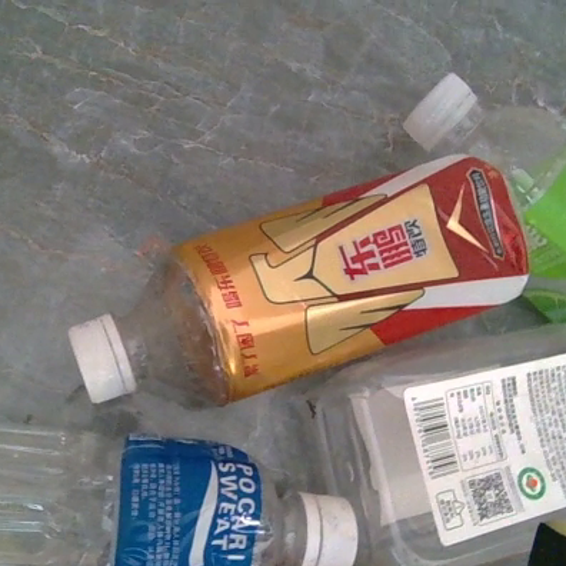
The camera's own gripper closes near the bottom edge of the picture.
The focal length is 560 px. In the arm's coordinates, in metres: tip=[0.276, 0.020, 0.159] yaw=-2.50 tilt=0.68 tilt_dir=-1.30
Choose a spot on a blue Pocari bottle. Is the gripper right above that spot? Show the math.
Blue Pocari bottle: pixel (139, 529)
Spot straight below the gripper: (174, 499)
Error right in the picture ≈ -0.011 m
Error up in the picture ≈ -0.009 m
Picture right, in the arm's axes = (cos(yaw), sin(yaw)) = (cos(-2.50), sin(-2.50)) = (-0.801, -0.598)
Picture up, in the arm's axes = (-sin(yaw), cos(yaw)) = (0.598, -0.801)
Move = error right × picture right + error up × picture up = -0.011 × (-0.801, -0.598) + (-0.009) × (0.598, -0.801) = (0.003, 0.014) m
Target = tip + move = (0.276, 0.020) + (0.003, 0.014) = (0.279, 0.034) m
Distance to move = √(0.003² + 0.014²) = 0.014 m
Lined up (within 0.02 m)? 0.014 < 0.02, so yes
